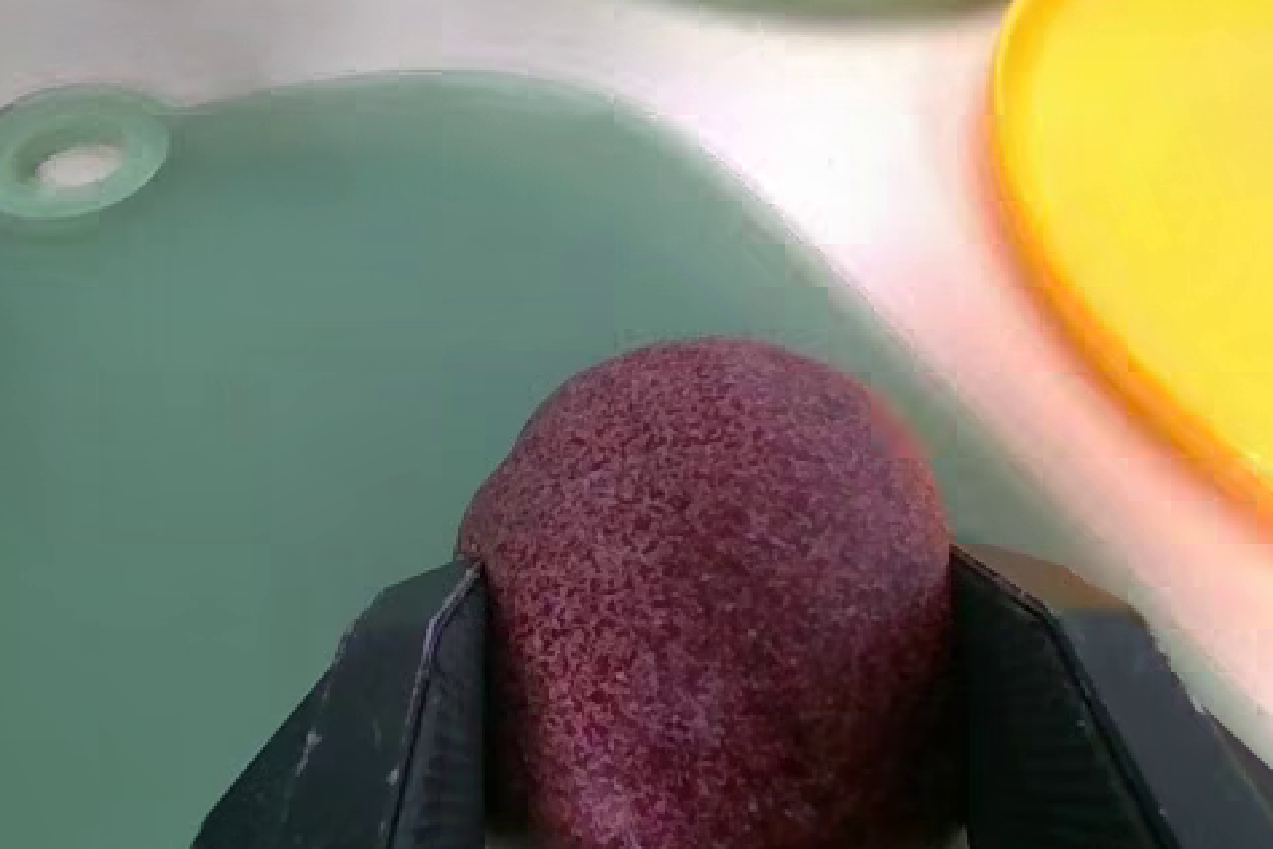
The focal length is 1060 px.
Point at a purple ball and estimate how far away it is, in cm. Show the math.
Pixel: (711, 638)
Edge pixels: (491, 661), (947, 649)
Span in pixels = √((947 - 491)² + (661 - 649)²) = 456 px
Physical span ≈ 3.8 cm
Depth = focal length · physical span / span in pixels = 1060 · 3.8 / 456 = 8.8 cm
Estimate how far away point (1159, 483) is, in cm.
17.4
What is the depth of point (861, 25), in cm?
23.3
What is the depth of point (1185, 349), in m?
0.185
